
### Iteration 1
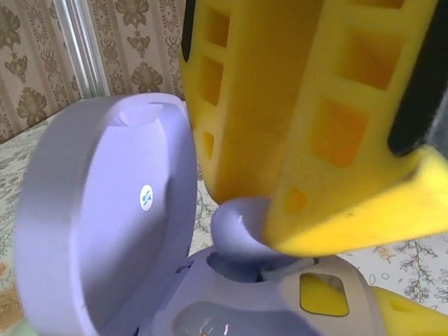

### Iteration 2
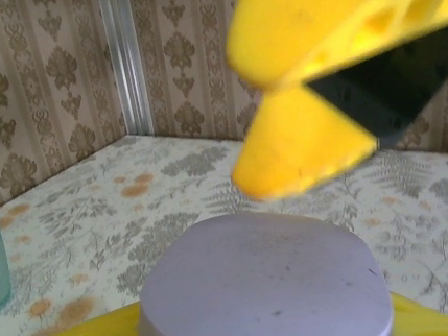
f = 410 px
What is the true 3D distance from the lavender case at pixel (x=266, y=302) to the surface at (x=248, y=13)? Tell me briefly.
About 5.8 centimeters apart.

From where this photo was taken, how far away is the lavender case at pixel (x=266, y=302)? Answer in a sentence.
The camera is 5.6 centimeters from the lavender case at pixel (x=266, y=302).

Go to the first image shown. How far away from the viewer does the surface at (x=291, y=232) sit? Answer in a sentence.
The camera is 6.8 centimeters from the surface at (x=291, y=232).

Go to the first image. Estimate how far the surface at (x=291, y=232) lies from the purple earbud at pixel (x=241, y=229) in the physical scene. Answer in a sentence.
My estimate is 1.6 centimeters.

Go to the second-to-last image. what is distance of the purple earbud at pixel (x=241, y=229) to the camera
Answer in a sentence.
I'd say 8.1 centimeters.

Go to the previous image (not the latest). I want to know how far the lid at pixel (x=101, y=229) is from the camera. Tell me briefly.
Depth: 6.9 centimeters.

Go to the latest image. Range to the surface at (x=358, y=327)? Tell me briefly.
Close to 5.3 centimeters.

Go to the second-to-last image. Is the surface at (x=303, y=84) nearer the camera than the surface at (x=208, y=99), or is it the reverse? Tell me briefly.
Should be the surface at (x=303, y=84).

